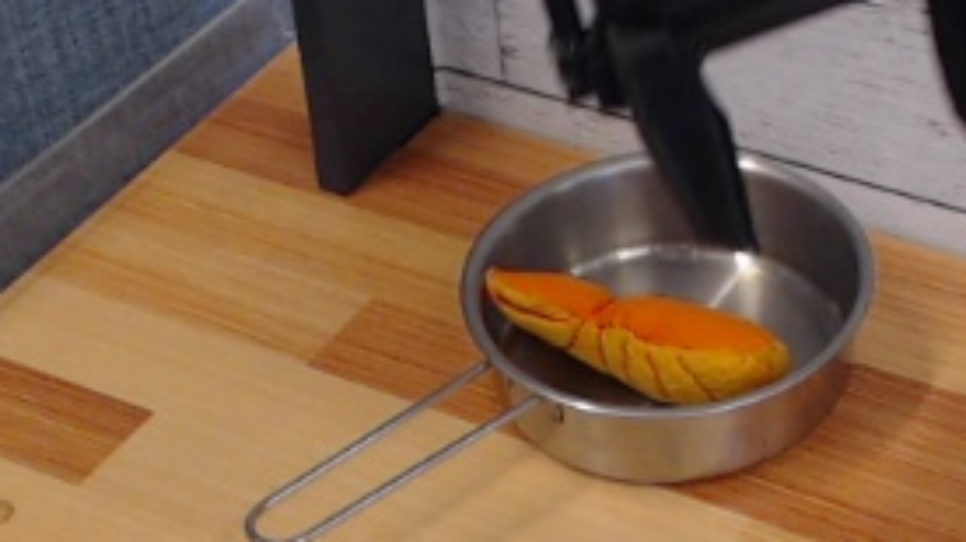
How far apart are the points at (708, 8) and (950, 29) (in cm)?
5.5
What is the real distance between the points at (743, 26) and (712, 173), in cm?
2.7
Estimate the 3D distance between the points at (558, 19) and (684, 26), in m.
0.02
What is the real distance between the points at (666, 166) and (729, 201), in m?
0.01
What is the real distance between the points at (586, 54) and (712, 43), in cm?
2.3
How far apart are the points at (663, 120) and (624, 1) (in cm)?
2.2
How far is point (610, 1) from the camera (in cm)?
38.0
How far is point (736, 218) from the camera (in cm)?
40.5
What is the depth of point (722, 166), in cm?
39.7
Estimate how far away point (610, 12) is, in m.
0.38
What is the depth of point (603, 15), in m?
0.38
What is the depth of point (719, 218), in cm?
40.4
